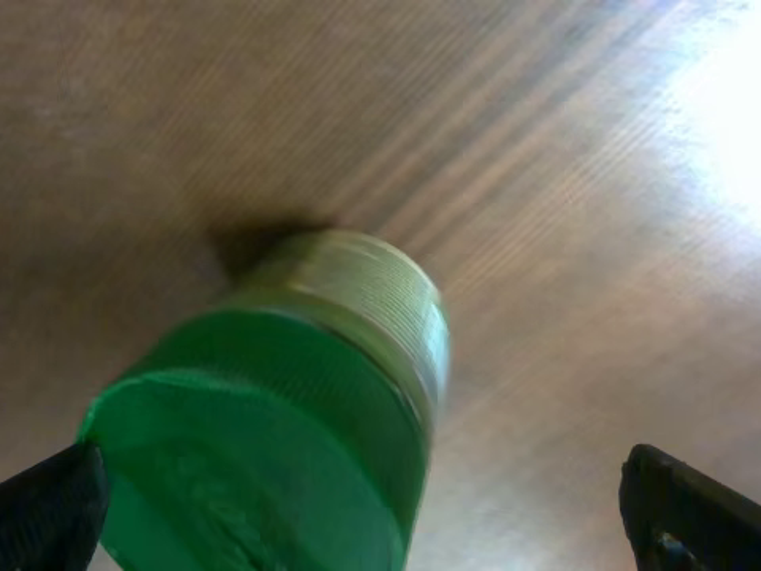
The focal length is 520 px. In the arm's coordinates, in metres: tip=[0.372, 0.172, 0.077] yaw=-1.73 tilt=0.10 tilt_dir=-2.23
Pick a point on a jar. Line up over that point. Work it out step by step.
Jar: at (270, 416)
Spot straight below the gripper: (355, 472)
Offset right in the picture ~ -0.015 m
Offset up in the picture ~ 0.013 m
Picture right, in the arm's axes = (cos(yaw), sin(yaw)) = (cos(-1.73), sin(-1.73)) = (-0.159, -0.987)
Picture up, in the arm's axes = (-sin(yaw), cos(yaw)) = (0.987, -0.159)
Move = offset right * picture right + offset up * picture up = -0.015 * (-0.159, -0.987) + 0.013 * (0.987, -0.159) = (0.015, 0.013) m
Target = tip + move = (0.372, 0.172) + (0.015, 0.013) = (0.387, 0.185) m
Distance to move = sqrt(0.015**2 + 0.013**2) = 0.01985 m
Lined up before the move (within 0.02 m)? 0.01985 < 0.02, so yes
